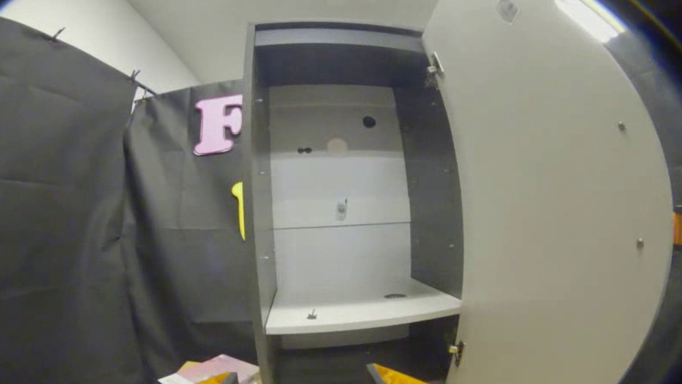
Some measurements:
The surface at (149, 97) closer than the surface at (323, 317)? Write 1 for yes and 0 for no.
0
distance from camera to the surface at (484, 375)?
318 mm
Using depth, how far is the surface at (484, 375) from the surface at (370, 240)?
481 mm
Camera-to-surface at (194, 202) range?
990 mm
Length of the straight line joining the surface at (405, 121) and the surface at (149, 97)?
1295 mm
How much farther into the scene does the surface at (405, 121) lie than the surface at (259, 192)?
281 mm
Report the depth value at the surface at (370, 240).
721 mm
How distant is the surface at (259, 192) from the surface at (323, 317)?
281 mm
